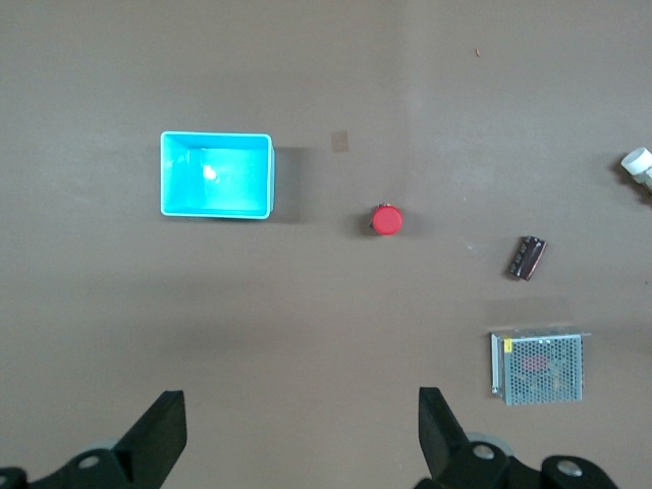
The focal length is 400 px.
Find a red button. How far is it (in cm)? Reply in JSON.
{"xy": [388, 218], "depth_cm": 50.3}
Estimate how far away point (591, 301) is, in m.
0.582
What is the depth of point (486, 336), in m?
0.591
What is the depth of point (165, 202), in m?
0.519
